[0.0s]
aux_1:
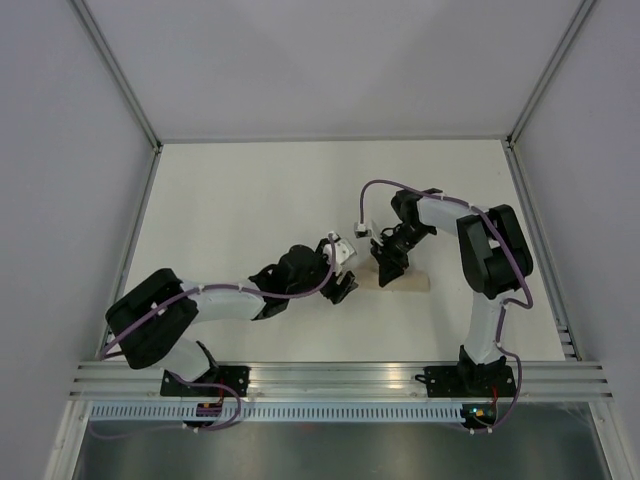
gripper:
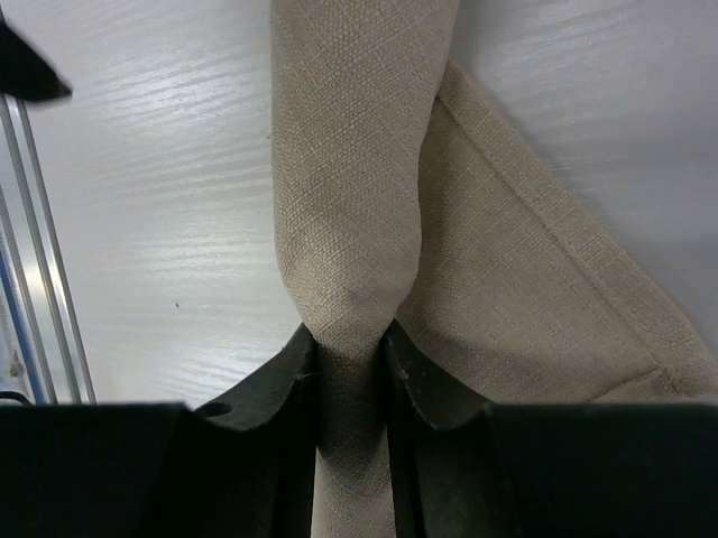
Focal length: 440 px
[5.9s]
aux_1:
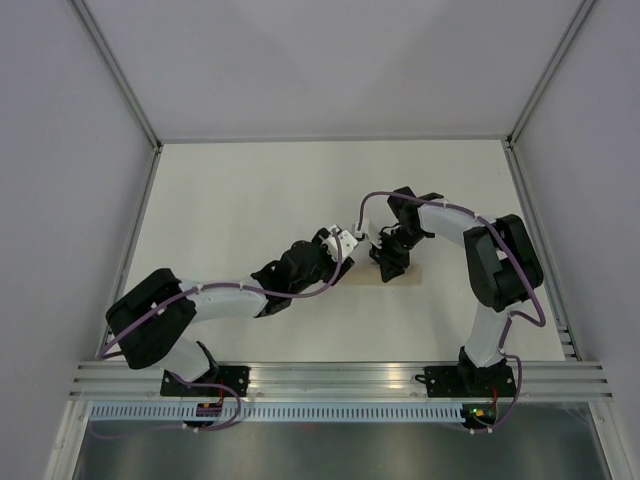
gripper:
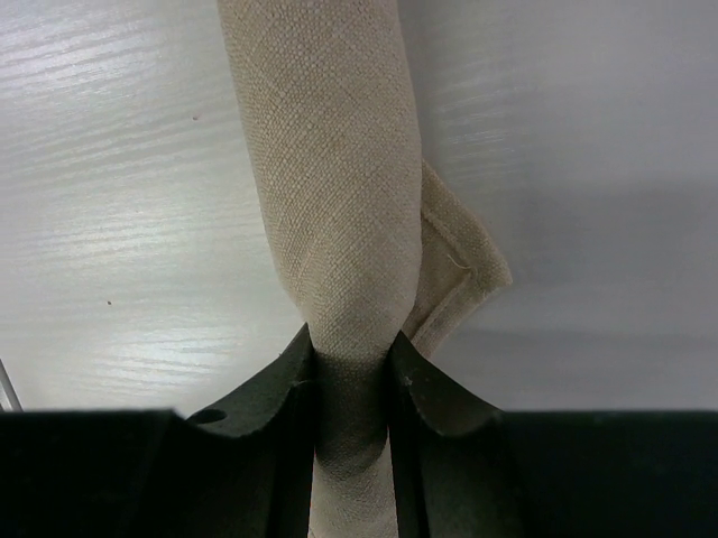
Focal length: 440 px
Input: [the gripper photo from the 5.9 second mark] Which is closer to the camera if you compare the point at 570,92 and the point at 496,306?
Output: the point at 570,92
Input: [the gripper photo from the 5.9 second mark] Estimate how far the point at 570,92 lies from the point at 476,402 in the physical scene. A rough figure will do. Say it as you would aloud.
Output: three inches
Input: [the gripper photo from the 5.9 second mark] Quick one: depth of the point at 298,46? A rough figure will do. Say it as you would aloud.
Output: four inches
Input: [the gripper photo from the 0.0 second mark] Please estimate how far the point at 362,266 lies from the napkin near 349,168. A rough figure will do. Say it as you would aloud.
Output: one inch
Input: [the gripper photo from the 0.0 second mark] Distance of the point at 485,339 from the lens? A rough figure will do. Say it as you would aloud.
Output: five inches
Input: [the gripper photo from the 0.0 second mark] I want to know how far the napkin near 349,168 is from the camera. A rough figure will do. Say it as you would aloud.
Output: four inches
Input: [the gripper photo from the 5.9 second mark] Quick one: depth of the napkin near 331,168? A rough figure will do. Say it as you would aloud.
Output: four inches
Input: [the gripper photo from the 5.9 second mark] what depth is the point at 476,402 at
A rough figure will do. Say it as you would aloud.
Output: three inches
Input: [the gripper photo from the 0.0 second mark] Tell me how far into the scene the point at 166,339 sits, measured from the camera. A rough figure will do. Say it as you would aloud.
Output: nine inches
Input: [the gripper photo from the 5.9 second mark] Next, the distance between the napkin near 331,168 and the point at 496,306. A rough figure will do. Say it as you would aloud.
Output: three inches
